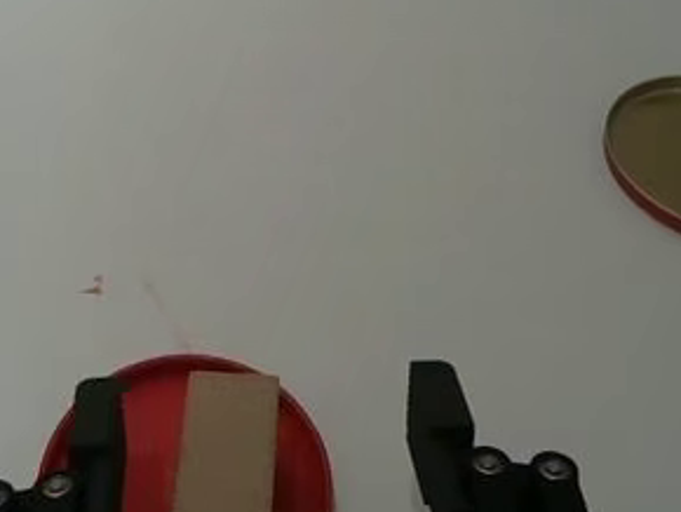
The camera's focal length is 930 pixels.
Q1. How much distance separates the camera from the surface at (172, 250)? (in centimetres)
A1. 25.3 cm

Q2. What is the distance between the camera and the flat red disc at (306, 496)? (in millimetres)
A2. 209 mm

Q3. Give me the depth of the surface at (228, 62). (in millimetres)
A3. 300 mm

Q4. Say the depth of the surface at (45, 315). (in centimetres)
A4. 23.6 cm

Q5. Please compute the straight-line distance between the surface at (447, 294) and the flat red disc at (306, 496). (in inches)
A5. 2.8 in

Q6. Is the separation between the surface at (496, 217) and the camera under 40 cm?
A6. yes

